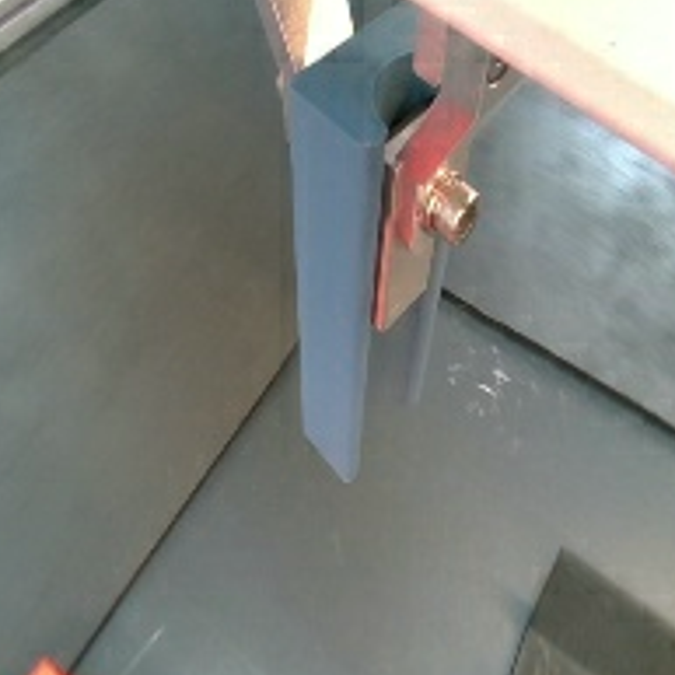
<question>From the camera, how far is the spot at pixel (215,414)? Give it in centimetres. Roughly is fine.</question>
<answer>around 36 cm</answer>
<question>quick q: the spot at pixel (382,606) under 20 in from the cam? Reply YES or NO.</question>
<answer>YES</answer>
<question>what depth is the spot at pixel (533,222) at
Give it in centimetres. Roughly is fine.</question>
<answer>around 40 cm</answer>
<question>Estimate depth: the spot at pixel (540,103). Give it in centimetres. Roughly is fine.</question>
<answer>around 40 cm</answer>
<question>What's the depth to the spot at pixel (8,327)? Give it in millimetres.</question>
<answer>around 291 mm</answer>
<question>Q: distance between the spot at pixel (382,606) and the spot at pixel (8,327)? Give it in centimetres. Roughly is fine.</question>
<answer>around 24 cm</answer>
